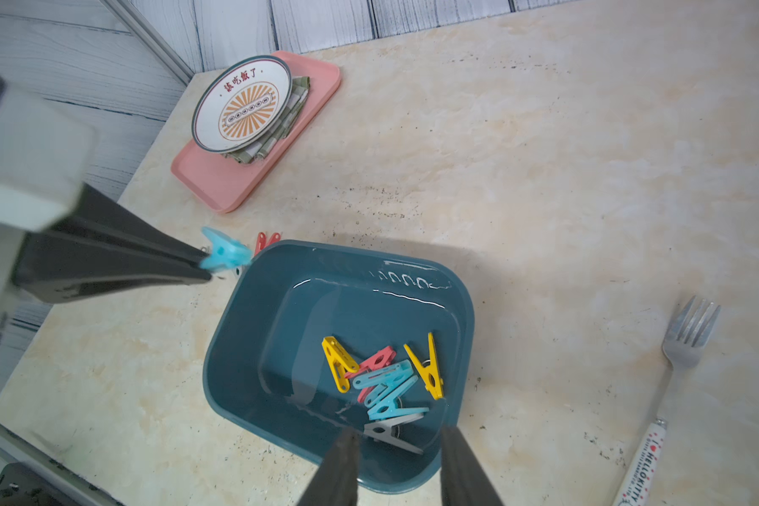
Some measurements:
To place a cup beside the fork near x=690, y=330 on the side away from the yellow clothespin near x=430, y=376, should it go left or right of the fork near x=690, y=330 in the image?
right
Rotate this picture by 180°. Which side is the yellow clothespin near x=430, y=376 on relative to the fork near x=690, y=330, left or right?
right
